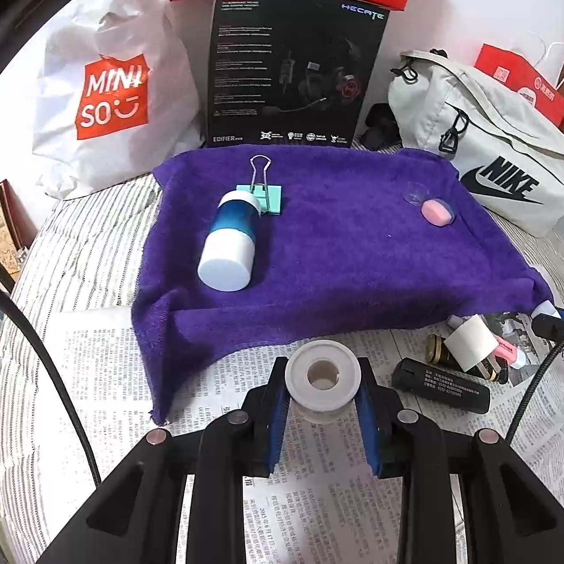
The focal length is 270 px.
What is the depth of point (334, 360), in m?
0.101
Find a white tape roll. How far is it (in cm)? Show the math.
Location: (324, 375)
Endpoints: (289, 358), (351, 399)
Span in the image = √((351 − 289)² + (399 − 358)²) = 74 px
Physical span ≈ 2.8 cm
Depth = focal length × physical span / span in the image = 270 × 2.8 / 74 = 10.2 cm
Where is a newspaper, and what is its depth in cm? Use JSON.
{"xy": [321, 508], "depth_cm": 11.5}
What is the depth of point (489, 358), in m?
0.156
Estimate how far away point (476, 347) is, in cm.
15.6
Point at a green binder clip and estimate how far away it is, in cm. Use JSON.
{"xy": [267, 195], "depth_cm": 23.0}
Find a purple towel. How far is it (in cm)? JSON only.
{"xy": [348, 257], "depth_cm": 22.3}
